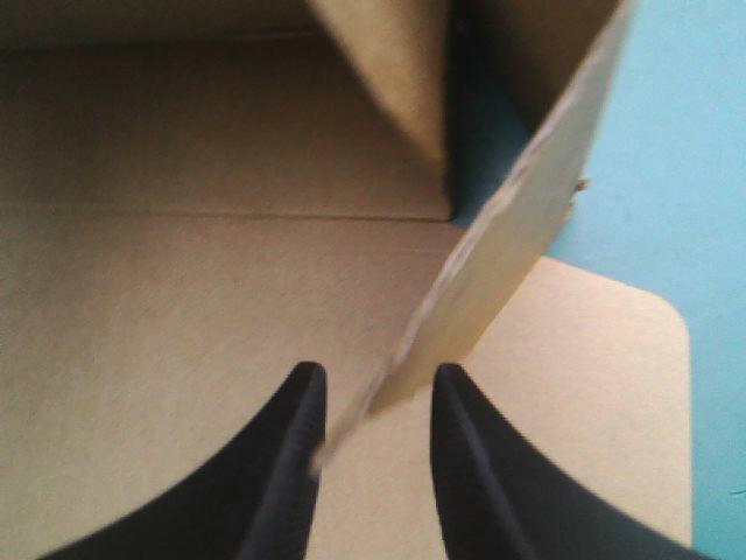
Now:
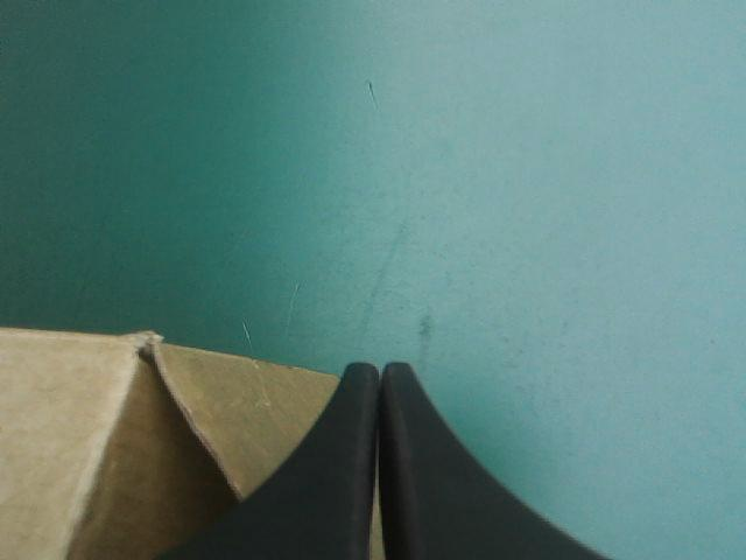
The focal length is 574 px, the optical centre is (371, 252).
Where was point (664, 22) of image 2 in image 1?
out of view
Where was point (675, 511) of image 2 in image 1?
out of view
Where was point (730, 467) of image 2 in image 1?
out of view
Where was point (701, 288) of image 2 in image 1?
out of view
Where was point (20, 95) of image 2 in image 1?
out of view
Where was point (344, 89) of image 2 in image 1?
out of view
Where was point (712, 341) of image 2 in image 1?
out of view
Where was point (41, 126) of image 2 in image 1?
out of view
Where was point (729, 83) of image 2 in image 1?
out of view
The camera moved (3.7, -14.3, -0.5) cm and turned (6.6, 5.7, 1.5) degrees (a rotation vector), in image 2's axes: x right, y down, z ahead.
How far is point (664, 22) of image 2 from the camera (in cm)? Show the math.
Same point in image 1: out of view, so can't triangulate
Depth by eye ≈ 31.4 cm
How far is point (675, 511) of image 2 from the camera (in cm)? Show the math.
Same point in image 1: out of view, so can't triangulate
Depth by eye ≈ 25.5 cm
